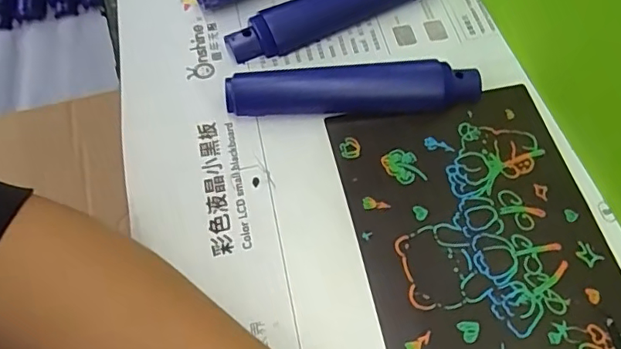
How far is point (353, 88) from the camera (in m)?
0.356
